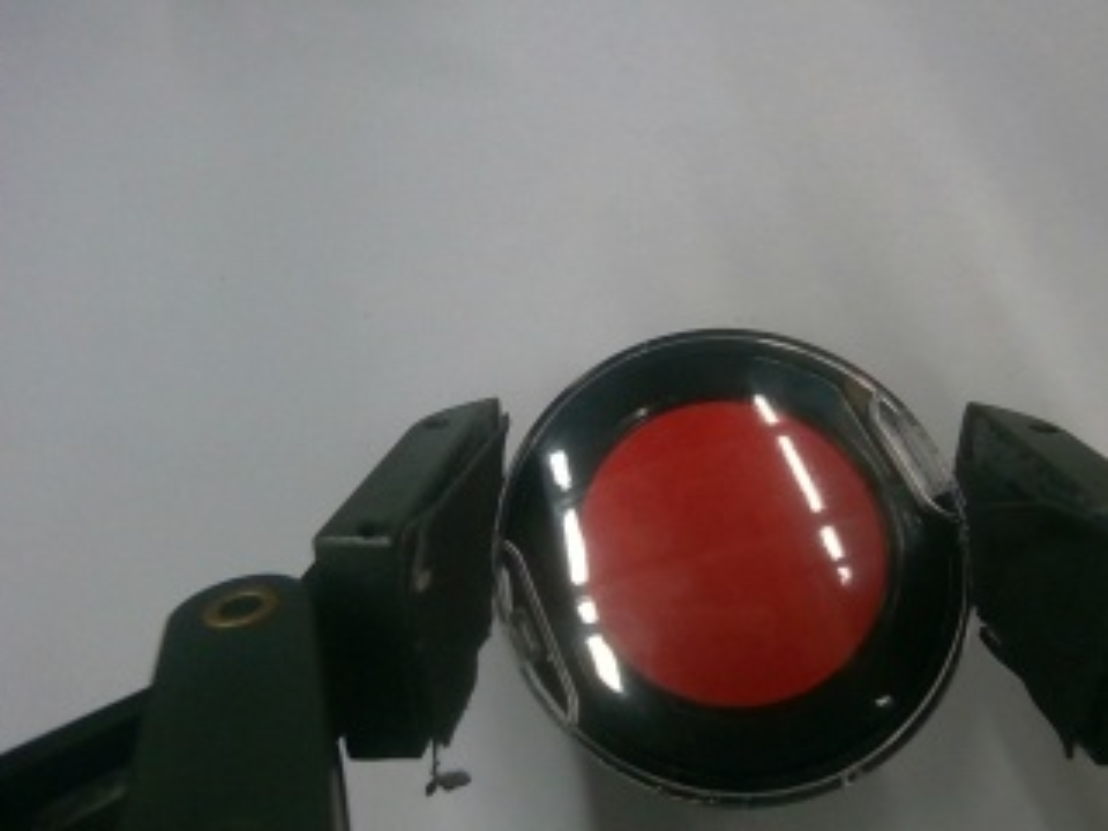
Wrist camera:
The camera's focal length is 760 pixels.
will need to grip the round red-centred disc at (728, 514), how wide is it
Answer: 1.3 inches.
